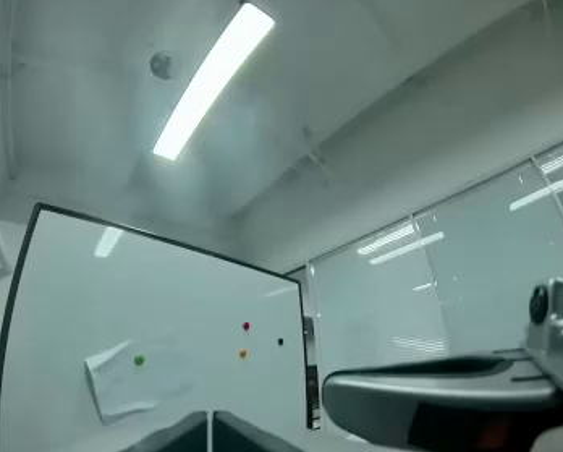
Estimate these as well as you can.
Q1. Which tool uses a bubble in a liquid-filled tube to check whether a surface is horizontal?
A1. A spirit level uses a bubble to check whether a surface is horizontal.

Q2. I need the depth offset of the spot at pixel (322, 341) relative to the paper seen at (128, 376), please.
A2. 1.80 meters

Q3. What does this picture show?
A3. It shows an upward-tilted view of a room with a whiteboard holding a sheet of paper and colored magnets, a bright ceiling light, glass panels, and a grey mechanical part at the lower right.

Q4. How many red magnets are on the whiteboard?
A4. There is one red magnet on the whiteboard.

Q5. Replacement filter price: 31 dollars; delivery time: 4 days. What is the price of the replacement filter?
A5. The replacement filter costs 31 dollars.

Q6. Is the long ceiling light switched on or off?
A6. The long ceiling light is switched on.

Q7. Determine whether the spot at pixel (128, 151) is positioned at a distance of less than 0.9 meters from the camera.
A7. no

